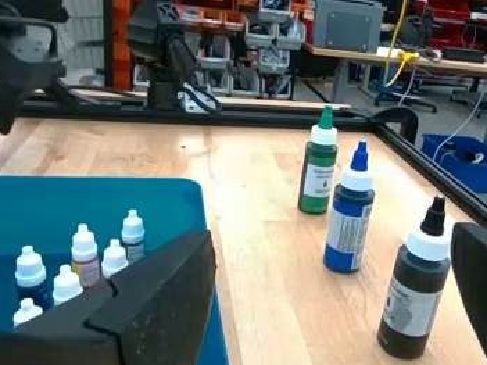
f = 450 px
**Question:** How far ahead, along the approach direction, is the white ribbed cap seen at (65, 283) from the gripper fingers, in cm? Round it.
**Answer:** The along-axis distance from the fingertips to the white ribbed cap seen at (65, 283) works out to 14 cm.

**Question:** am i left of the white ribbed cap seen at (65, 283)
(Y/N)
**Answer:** N

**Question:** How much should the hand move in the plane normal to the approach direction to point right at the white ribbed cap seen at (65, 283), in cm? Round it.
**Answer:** In gripper coordinates, pointing the fingers straight at the white ribbed cap seen at (65, 283) calls for a shift of 15 cm to the left and 11 cm down.

